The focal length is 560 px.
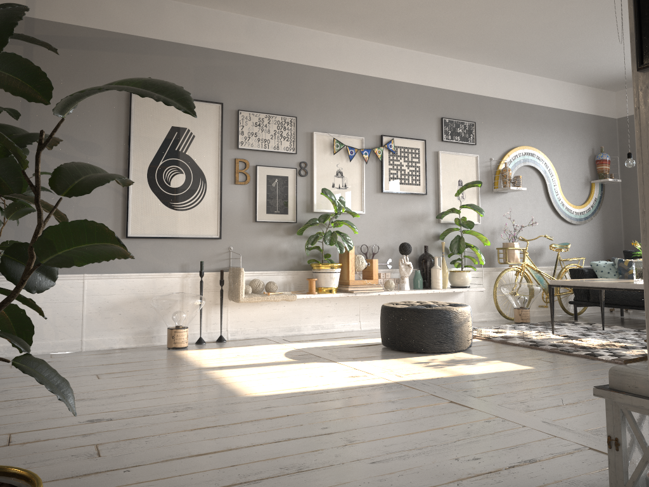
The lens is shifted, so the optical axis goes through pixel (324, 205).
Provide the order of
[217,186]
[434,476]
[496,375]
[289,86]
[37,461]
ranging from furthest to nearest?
1. [289,86]
2. [217,186]
3. [496,375]
4. [37,461]
5. [434,476]

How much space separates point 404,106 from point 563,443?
4396 mm

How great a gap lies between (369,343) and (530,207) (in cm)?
324

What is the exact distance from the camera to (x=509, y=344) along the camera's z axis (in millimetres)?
4600

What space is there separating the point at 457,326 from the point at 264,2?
10.6 feet

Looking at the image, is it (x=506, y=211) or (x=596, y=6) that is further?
(x=506, y=211)

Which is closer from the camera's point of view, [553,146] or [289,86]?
[289,86]

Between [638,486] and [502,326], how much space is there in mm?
4158

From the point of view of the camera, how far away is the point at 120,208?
4632 mm

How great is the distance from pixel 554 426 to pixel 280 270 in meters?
3.20

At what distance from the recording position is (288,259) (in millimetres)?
5300

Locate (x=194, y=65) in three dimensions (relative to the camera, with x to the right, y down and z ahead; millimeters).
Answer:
(-1168, -1251, 5029)

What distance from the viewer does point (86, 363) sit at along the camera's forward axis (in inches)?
153

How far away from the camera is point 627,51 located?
247 inches

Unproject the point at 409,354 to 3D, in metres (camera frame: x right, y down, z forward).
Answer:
(0.64, 1.11, 4.19)

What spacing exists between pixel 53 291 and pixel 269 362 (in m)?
1.83

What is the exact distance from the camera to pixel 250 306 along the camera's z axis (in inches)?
200

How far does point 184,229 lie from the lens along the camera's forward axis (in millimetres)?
4843

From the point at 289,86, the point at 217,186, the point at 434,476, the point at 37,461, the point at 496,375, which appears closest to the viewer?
the point at 434,476

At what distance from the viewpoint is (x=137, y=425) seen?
2.43m

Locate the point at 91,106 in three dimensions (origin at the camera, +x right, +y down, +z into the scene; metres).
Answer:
(-1.91, -0.81, 4.60)

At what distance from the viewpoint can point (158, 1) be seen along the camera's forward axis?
194 inches

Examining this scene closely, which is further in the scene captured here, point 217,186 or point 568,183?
point 568,183
